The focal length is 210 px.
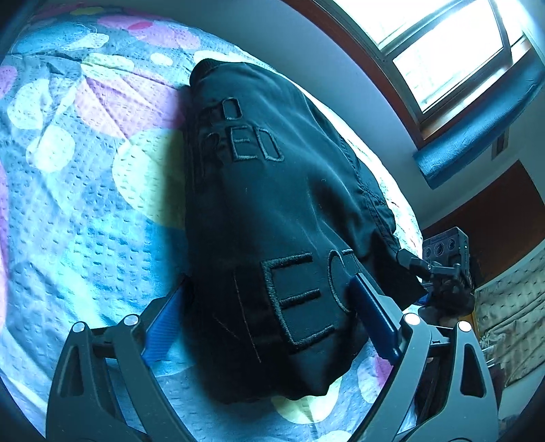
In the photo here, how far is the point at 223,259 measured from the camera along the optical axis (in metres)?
0.093

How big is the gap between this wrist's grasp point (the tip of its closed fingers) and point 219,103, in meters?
0.129

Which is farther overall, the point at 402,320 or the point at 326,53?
the point at 326,53

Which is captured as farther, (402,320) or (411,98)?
(411,98)

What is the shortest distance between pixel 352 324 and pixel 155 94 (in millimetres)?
265

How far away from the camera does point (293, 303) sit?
0.278 feet

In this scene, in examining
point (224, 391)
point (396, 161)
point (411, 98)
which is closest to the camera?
point (224, 391)

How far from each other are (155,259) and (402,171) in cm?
134.8

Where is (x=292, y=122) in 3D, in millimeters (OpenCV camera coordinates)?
(17, -86, 167)

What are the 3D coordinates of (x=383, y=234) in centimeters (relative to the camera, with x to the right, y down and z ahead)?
(10.1, 1.2, 17.5)

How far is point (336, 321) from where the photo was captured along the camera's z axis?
9.2 cm

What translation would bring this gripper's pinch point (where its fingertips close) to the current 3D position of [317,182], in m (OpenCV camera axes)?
(0.030, -0.061, 0.007)

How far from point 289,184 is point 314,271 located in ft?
0.161

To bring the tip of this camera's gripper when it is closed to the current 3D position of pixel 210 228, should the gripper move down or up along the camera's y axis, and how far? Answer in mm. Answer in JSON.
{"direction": "up", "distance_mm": 31}

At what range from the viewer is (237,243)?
9.2 centimetres

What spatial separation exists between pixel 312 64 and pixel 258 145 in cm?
68.0

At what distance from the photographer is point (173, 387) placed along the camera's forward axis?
0.076 metres

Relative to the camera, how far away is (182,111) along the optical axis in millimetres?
186

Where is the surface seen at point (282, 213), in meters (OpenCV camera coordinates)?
(0.005, -0.004, 0.104)

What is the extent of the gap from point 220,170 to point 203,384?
121 millimetres

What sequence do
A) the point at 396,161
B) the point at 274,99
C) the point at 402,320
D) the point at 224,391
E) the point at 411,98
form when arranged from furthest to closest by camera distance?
the point at 396,161 → the point at 411,98 → the point at 274,99 → the point at 224,391 → the point at 402,320

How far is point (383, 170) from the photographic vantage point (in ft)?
2.298

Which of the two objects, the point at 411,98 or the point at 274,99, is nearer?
the point at 274,99

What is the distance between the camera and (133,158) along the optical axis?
0.128 meters

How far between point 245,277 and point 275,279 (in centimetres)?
1.3

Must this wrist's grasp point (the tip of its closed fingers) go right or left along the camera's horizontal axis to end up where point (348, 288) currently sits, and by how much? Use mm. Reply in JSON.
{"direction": "right", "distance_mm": 42}

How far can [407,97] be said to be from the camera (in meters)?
0.751
